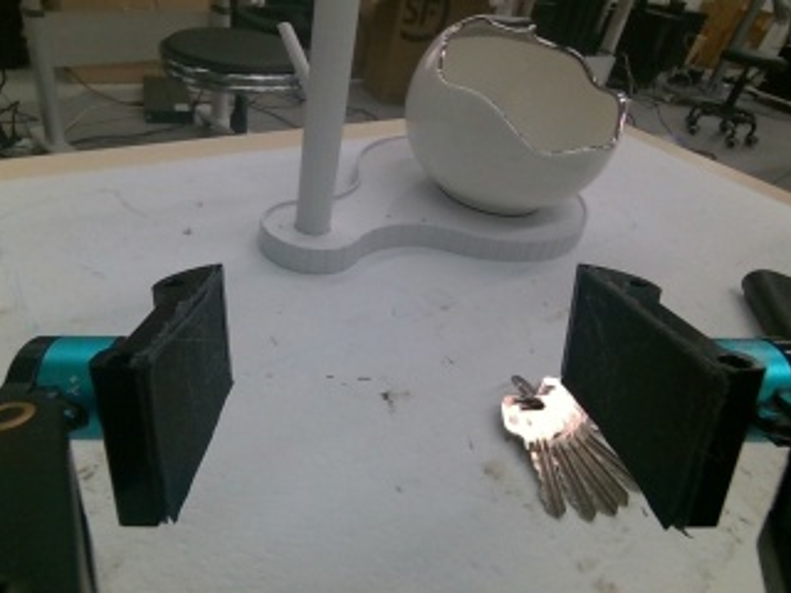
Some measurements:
**What's the white bowl at (495, 154)'s width? Answer in a sentence.**
To fit around the white bowl at (495, 154), the fingers should spread 12.4 centimeters.

**What's the range from the camera to the white bowl at (495, 154)? Answer in a sentence.**
Looking through the camera, the white bowl at (495, 154) is about 30.6 centimeters away.

